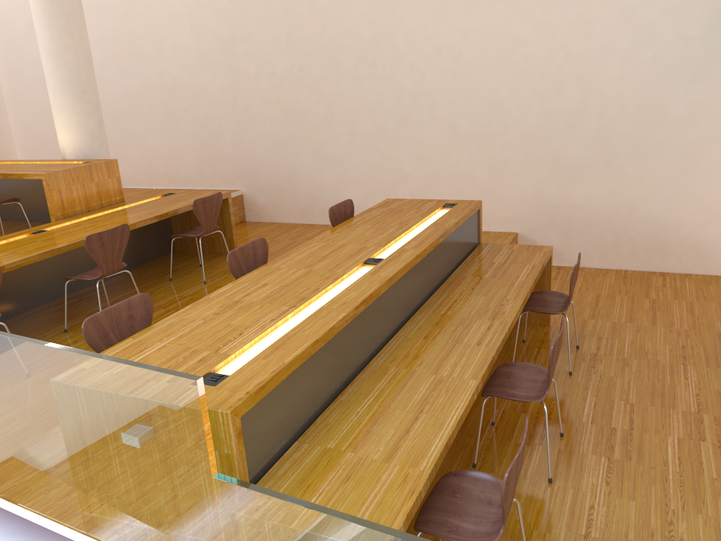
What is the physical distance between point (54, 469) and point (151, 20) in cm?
606

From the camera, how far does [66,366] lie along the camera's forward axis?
205 cm

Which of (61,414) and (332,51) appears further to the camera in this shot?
(332,51)

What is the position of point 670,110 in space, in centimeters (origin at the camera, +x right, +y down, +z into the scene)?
(259, -133, 520)

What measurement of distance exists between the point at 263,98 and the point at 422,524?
549 centimetres

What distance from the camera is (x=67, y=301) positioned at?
492 centimetres

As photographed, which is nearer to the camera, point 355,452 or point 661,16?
point 355,452

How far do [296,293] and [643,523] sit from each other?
1790mm

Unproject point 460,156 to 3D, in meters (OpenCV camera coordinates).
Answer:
(0.97, -1.10, 6.06)

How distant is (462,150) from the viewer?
19.8ft

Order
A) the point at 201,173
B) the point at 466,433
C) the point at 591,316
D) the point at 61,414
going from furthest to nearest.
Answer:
the point at 201,173, the point at 591,316, the point at 466,433, the point at 61,414

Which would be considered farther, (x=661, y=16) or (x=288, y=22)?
(x=288, y=22)

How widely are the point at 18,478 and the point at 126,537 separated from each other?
59 cm

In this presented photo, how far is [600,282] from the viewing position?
17.9 ft

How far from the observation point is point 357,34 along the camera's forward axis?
6.11 meters

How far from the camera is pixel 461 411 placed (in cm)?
241

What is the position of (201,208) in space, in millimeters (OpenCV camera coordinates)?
(-1282, -501, 5018)

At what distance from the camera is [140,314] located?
2.76m

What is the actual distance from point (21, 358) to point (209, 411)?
755mm

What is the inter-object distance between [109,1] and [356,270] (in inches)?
227

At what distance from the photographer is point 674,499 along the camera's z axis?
2.74 metres

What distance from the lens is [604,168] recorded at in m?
5.55

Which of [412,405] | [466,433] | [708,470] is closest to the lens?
[412,405]
